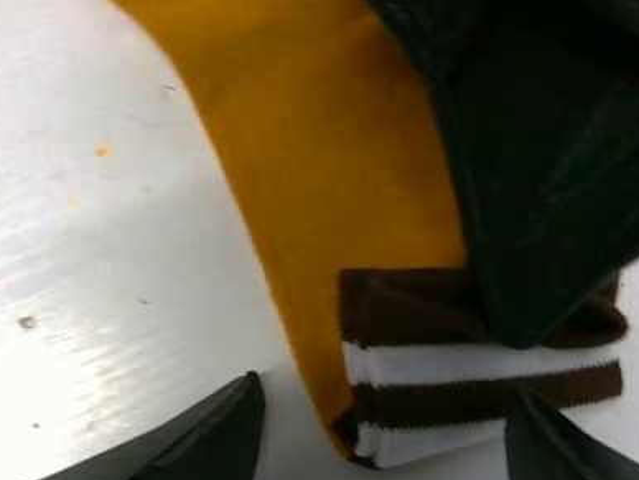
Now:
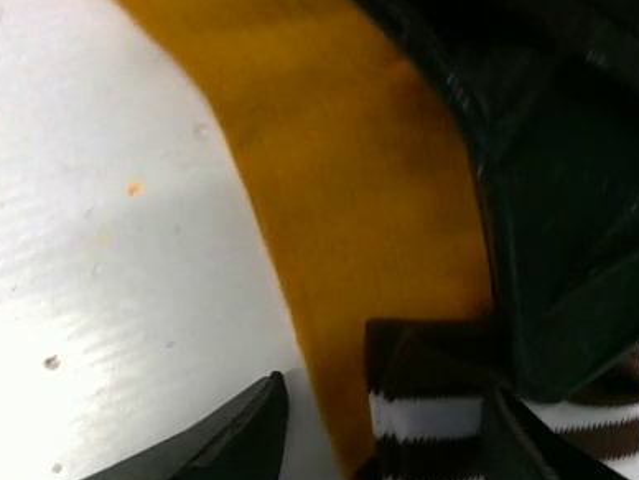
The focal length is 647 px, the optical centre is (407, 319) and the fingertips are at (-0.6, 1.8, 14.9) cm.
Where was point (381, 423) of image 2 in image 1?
[355, 370]
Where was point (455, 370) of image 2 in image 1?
[427, 316]
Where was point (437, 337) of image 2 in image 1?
[406, 282]
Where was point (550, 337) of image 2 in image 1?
[516, 271]
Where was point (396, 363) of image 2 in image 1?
[367, 309]
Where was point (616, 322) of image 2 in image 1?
[584, 257]
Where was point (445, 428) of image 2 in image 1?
[421, 374]
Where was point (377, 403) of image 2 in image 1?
[351, 351]
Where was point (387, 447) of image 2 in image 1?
[363, 394]
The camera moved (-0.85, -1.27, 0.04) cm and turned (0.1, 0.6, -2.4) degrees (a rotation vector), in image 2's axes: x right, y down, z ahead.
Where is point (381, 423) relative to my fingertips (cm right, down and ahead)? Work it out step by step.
In image 1: (355, 370)
Lens distortion: small
Without the rotation = (355, 370) rotated by (-0.1, -0.6, 2.4) degrees = (346, 369)
Shift in y = 369 - 423 = -54 px
Pixels from centre = 369 - 319 = 50 px
Depth = (focal length * move down - pixels from centre * move ahead) / shift = (647 * (-1.27) - 50 * 0.04) / (-54) = (-821.69 - 2) / (-54) = -823.69 / (-54) = 15.3 cm
Right of the camera = (x - centre x) * depth / focal length = (381 - 407) * 15.3 / 647 = -0.6 cm
Down from the camera = (y - centre y) * depth / focal length = (423 - 319) * 15.3 / 647 = 2.5 cm
From the fingertips = (right, down, depth) - fingertips = (-0.6, 2.5, 15.3) - (-0.6, 1.8, 14.9) = (0.0, 0.7, 0.4) cm
Would closing now pinch that exact spot? yes
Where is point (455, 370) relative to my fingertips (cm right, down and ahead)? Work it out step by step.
In image 1: (427, 316)
Lens distortion: small
Without the rotation = (427, 316) rotated by (-0.1, -0.6, 2.4) degrees = (420, 318)
Shift in y = 318 - 370 = -52 px
Pixels from centre = 318 - 319 = -1 px
Depth = (focal length * move down - pixels from centre * move ahead) / shift = (647 * (-1.27) - (-1) * 0.04) / (-52) = (-821.69 - (-0.04)) / (-52) = -821.65 / (-52) = 15.8 cm
Right of the camera = (x - centre x) * depth / focal length = (455 - 407) * 15.8 / 647 = 1.2 cm
Down from the camera = (y - centre y) * depth / focal length = (370 - 319) * 15.8 / 647 = 1.2 cm
From the fingertips = (right, down, depth) - fingertips = (1.2, 1.2, 15.8) - (-0.6, 1.8, 14.9) = (1.8, -0.6, 0.9) cm
Would closing now pinch that exact spot? maybe
